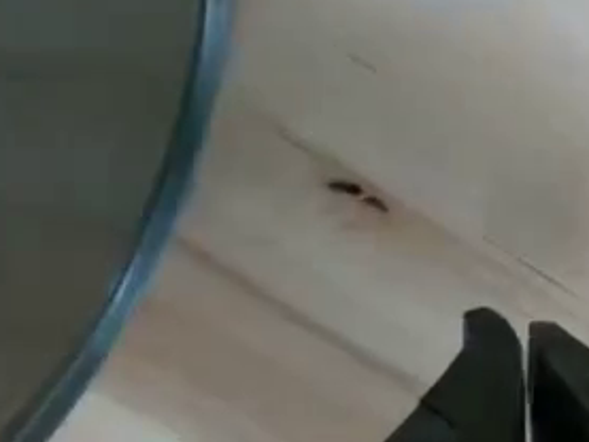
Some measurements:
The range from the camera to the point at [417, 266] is 12 centimeters.
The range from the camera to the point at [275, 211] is 12 centimeters.
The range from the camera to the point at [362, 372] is 13 centimeters.
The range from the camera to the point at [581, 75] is 11 centimeters.
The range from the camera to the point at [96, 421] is 14 centimeters.
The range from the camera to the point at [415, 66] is 11 centimeters.
